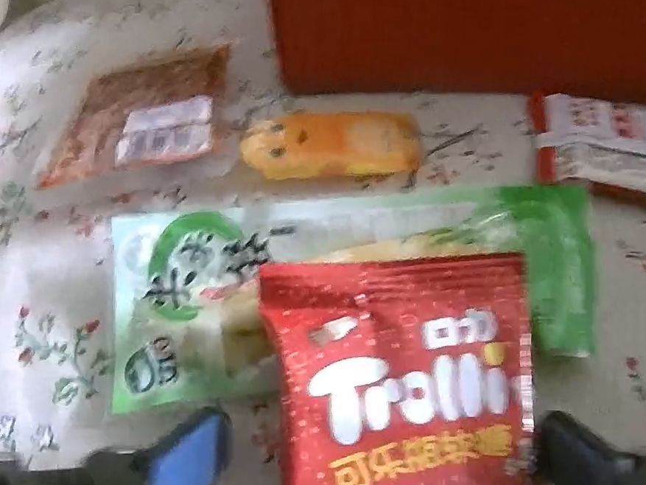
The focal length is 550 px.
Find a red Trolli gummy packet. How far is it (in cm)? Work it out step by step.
Location: (404, 407)
Edges: (285, 425), (531, 412)
Size in the image = sqrt((531 - 285)**2 + (425 - 412)**2) = 246 px
Real size ~ 6.3 cm
Depth = focal length * real size / size in the image = 550 * 6.3 / 246 = 14.1 cm
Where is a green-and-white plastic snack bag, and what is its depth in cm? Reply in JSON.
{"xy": [205, 320], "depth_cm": 16.0}
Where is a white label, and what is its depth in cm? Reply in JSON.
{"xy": [142, 116], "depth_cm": 20.2}
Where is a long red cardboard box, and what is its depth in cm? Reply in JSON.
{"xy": [525, 9], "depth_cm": 19.6}
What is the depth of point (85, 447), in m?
0.149
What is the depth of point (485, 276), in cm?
15.1
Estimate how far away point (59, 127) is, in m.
0.227
